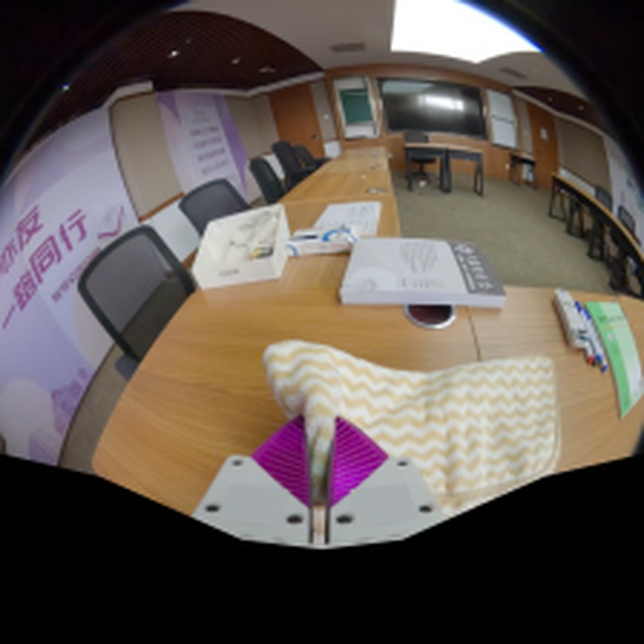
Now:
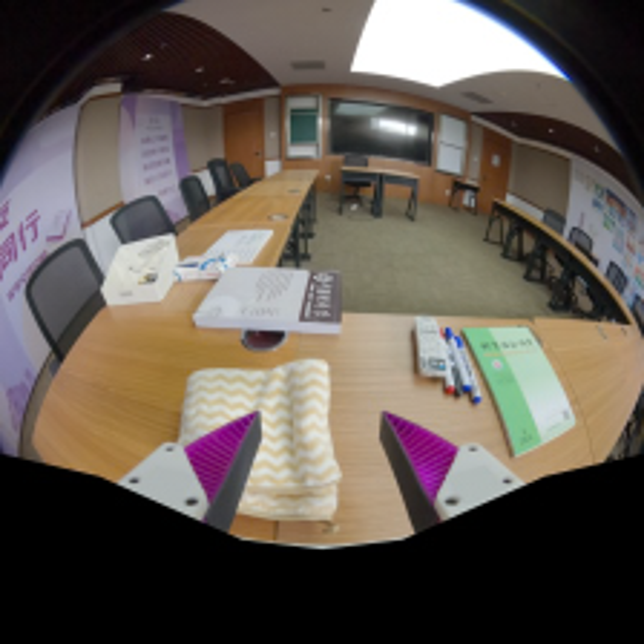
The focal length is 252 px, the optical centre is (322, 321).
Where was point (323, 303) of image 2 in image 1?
[480, 274]
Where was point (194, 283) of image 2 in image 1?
[315, 257]
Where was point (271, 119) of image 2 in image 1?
[322, 102]
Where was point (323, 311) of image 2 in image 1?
[485, 283]
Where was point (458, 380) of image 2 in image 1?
[594, 351]
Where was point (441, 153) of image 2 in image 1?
[494, 127]
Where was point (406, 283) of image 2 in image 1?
[490, 259]
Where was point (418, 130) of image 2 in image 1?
[466, 105]
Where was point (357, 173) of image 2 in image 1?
[424, 150]
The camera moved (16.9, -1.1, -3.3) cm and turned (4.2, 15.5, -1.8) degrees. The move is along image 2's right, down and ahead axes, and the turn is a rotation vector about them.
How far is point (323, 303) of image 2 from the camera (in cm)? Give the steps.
Same point in image 1: (480, 274)
Lens distortion: too large to triangulate
Depth by eye: about 48.0 cm
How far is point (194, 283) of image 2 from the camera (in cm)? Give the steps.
Same point in image 1: (315, 257)
Lens distortion: too large to triangulate
Depth by eye: about 59.2 cm
